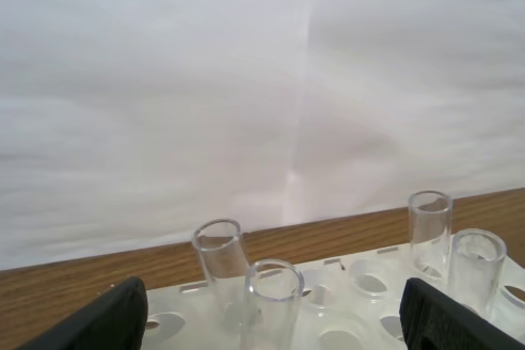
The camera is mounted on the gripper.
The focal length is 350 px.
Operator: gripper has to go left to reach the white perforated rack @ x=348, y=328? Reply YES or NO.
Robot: NO
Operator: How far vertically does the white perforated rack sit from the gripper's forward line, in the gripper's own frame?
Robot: 4.2 centimeters down
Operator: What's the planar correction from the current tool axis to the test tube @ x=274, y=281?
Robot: 0.1 centimeters left / 3.4 centimeters down
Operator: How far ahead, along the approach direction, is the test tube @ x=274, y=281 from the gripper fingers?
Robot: 4.3 centimeters
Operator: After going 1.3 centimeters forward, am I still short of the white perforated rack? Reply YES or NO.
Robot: YES
